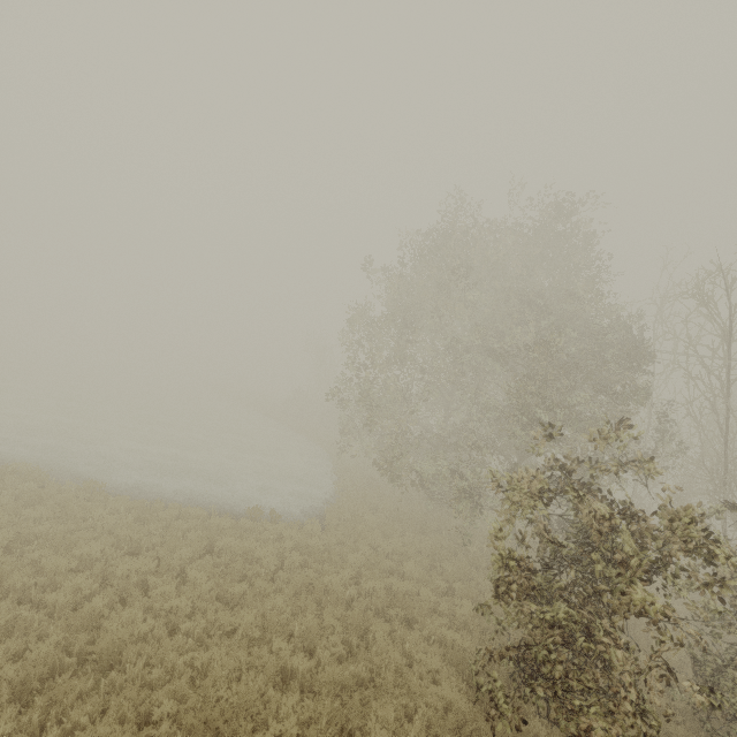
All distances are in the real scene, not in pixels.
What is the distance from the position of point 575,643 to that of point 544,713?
306 cm

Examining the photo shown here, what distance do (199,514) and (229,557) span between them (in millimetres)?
2777

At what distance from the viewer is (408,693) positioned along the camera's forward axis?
23.1 ft

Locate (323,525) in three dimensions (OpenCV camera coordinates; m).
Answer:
(-1.82, 6.29, 14.73)

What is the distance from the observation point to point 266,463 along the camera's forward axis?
2297cm

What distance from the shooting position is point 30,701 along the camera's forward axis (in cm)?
555

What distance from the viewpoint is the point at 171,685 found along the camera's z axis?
233 inches

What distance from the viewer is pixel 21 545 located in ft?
28.6

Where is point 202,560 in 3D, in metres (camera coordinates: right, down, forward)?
(-4.33, 4.99, 9.59)

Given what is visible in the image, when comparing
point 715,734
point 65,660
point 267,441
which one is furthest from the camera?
point 267,441

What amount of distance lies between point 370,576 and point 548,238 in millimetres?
17110

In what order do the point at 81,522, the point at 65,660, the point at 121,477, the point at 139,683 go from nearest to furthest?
the point at 139,683 → the point at 65,660 → the point at 81,522 → the point at 121,477

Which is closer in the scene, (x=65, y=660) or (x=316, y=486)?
(x=65, y=660)

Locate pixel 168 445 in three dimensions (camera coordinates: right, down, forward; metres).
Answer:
(-11.93, 4.57, 22.00)

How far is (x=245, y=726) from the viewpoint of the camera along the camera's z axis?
17.6 ft

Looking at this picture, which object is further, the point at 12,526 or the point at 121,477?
the point at 121,477

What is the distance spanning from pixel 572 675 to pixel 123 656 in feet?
25.0

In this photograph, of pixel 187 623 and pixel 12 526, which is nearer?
pixel 187 623

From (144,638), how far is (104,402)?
29235mm

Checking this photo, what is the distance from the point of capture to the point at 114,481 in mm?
14266

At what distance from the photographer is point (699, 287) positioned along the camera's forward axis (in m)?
10.7

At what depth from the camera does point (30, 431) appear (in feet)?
59.5
